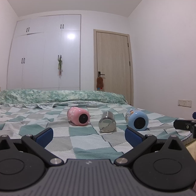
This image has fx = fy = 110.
(1) Need depth of the blue cup seen at x=137, y=121 from the camera. I need it in cm.
Solution: From where the picture was taken, the blue cup seen at x=137, y=121 is about 38.3 centimeters away.
(2) What's the spatial distance between the pink cup seen at x=78, y=116 and the blue cup seen at x=137, y=121? I need it in cm.
Solution: A string stretched from the pink cup seen at x=78, y=116 to the blue cup seen at x=137, y=121 would measure 24.9 centimeters.
(3) Estimate the distance from the camera to the pink cup seen at x=78, y=116. I need it in cm.
Solution: The distance between the lens and the pink cup seen at x=78, y=116 is 48.2 centimeters.
(4) how far away is the surface at x=163, y=26 from the camera in this shot
I need it in cm.
Solution: The surface at x=163, y=26 sits 140.5 centimeters from the camera.
(5) How much distance separates the camera from the steel cup seen at x=107, y=124? I need it in cm.
Solution: The steel cup seen at x=107, y=124 sits 40.1 centimeters from the camera.
(6) From the camera, how far is the white wardrobe seen at x=44, y=60? I need it in cm.
Solution: The camera is separated from the white wardrobe seen at x=44, y=60 by 211.2 centimeters.
